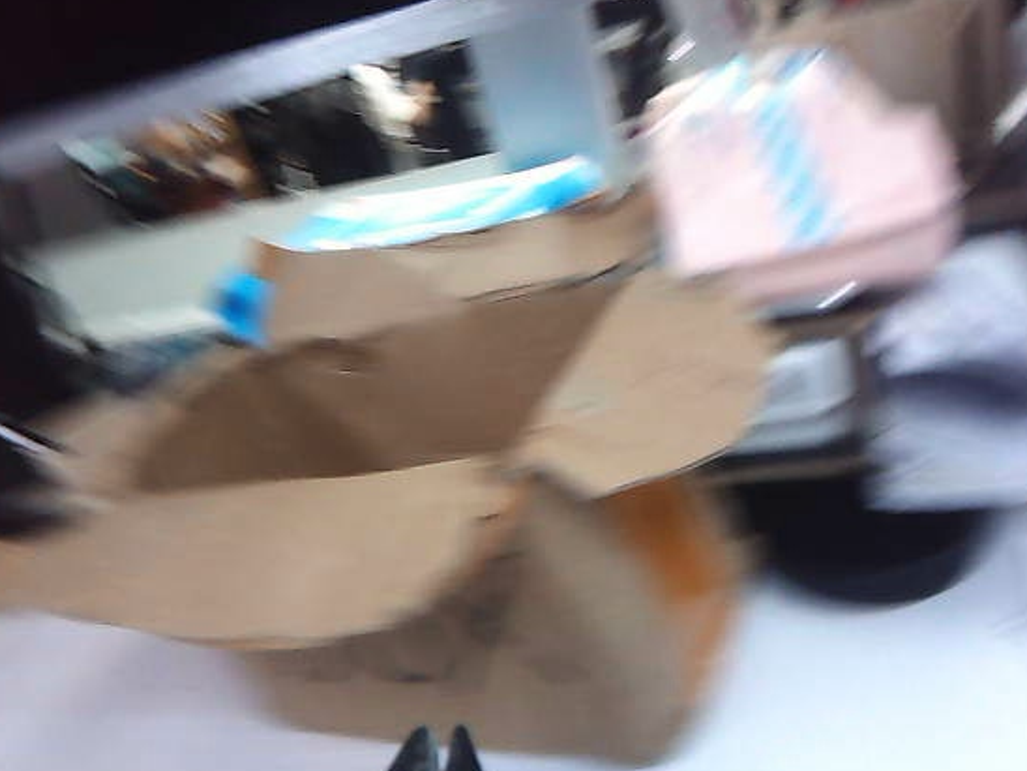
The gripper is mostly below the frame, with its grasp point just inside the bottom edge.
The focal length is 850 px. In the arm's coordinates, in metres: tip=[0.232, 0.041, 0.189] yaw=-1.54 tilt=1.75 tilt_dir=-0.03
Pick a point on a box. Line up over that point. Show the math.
Box: at (460, 524)
Where the gripper would land: below the image
Error right in the image ≈ -0.021 m
Error up in the image ≈ 0.117 m
Image right, in the arm's axes = (cos(yaw), sin(yaw)) = (cos(-1.54), sin(-1.54)) = (0.031, -1.000)
Image up, in the arm's axes = (-sin(yaw), cos(yaw)) = (1.000, 0.031)
Move = error right × image right + error up × image up = -0.021 × (0.031, -1.000) + 0.117 × (1.000, 0.031) = (0.116, 0.025) m
New position = tip + move = (0.232, 0.041) + (0.116, 0.025) = (0.348, 0.066) m
Length of the move = √(0.116² + 0.025²) = 0.119 m
Lined up before the move (within 0.02 m)? 0.119 ≥ 0.02, so no
